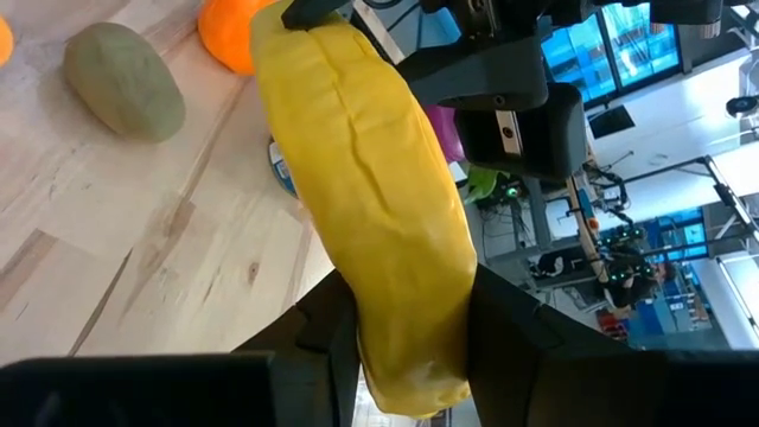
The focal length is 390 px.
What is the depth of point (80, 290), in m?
0.20
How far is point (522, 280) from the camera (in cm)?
361.6
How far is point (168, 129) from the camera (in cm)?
24.1
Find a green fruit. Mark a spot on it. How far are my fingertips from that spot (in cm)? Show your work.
Where the fingertips would meet: at (415, 275), depth ≈ 10.9 cm
Green fruit: at (116, 72), depth ≈ 21.4 cm
Forward = object depth - fingertip depth = 21.4 - 10.9 = 10.5 cm
Right of the fingertips ≈ -15.7 cm
Down from the fingertips ≈ -9.5 cm
Total distance = sqrt(forward^2 + right^2 + down^2) = sqrt(10.5^2 + (-15.7)^2 + (-9.5)^2) = 21.1 cm
